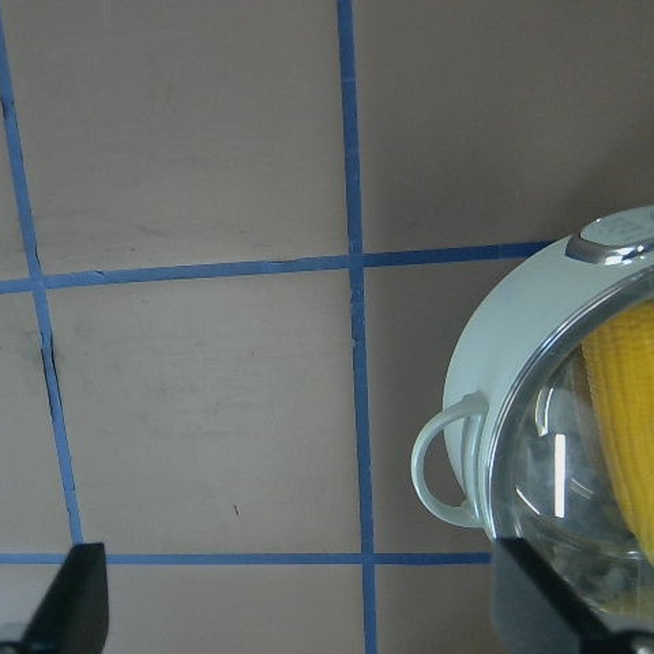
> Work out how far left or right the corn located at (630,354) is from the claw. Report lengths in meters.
right by 0.203 meters
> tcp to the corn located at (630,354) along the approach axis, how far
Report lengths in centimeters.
19.4 centimeters
